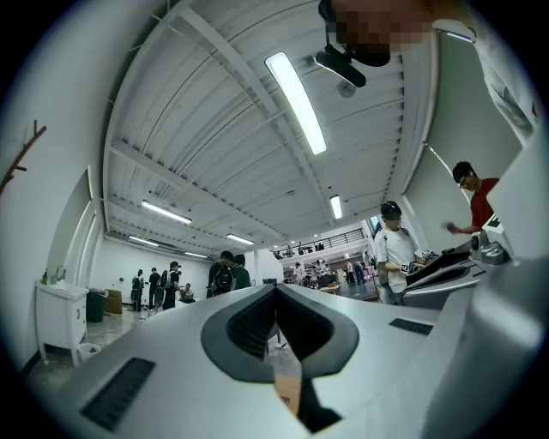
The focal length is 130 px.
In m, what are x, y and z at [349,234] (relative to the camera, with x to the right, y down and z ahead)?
(3.997, 0.714, 6.183)

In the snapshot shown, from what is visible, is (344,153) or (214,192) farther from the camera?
(214,192)

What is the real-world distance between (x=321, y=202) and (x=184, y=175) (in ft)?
9.486

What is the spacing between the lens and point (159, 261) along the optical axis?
4.037m

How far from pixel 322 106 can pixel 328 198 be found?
2252 mm

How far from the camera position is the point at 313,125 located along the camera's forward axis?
3.758ft

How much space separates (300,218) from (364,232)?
4.580 metres

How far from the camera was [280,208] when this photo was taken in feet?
11.034

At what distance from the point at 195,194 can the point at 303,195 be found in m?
2.296

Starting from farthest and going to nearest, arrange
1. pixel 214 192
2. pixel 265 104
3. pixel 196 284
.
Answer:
pixel 196 284
pixel 214 192
pixel 265 104

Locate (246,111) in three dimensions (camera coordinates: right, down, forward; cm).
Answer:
(-31.3, -130.8, 125.2)

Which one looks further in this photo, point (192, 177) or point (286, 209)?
point (286, 209)

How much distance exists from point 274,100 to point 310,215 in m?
3.184

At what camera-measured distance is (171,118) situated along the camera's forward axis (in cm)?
111.5

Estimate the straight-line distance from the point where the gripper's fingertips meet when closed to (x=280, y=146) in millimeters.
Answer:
2017

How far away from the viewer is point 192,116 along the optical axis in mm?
1176

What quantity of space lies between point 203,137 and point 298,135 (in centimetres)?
132.2

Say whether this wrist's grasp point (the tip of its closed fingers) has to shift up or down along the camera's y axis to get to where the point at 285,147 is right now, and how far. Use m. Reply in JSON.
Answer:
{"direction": "up", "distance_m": 1.148}

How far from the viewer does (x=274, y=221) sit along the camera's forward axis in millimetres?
4039

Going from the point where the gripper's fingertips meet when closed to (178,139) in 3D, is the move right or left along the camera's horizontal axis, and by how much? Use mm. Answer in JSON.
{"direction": "left", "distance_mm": 1323}

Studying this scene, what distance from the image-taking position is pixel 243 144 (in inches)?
65.76

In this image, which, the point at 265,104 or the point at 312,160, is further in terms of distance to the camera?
the point at 312,160

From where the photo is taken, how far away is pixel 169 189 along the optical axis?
7.307 feet

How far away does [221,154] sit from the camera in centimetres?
174.8

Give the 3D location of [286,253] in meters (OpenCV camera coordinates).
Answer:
(0.656, 1.535, 5.974)

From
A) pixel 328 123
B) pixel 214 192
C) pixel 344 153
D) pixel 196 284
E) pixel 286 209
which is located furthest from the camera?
pixel 196 284

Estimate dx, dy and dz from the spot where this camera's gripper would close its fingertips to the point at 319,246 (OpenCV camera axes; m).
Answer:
(2.292, 1.219, 6.030)
